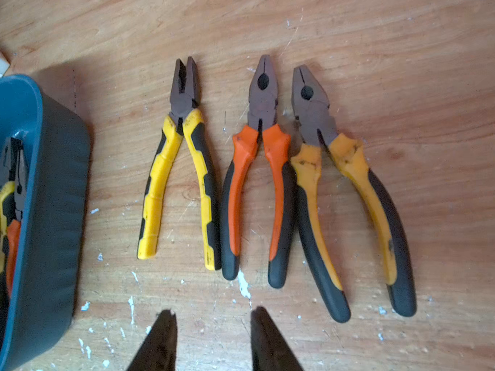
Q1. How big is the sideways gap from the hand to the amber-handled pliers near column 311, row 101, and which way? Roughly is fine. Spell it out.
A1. Right: seven centimetres

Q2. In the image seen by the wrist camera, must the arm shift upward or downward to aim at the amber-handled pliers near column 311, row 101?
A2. Up

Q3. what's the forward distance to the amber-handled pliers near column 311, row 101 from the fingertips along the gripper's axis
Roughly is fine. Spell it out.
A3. Twelve centimetres

